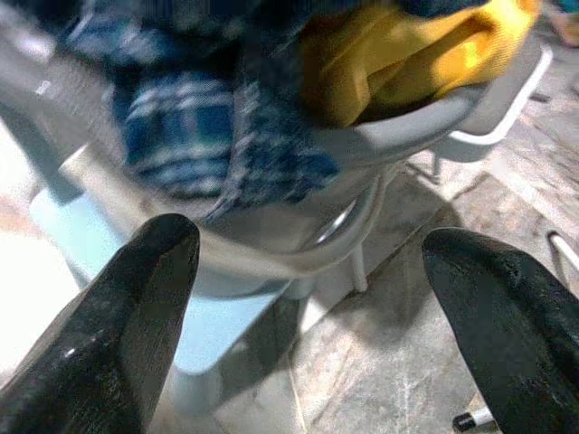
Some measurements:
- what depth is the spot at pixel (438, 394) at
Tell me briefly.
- About 74.4 cm from the camera.
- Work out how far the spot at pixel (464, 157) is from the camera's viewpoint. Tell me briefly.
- 49.6 cm.
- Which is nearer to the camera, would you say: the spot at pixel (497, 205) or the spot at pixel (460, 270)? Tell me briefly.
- Going with the spot at pixel (460, 270).
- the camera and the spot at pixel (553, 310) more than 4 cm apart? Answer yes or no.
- Yes
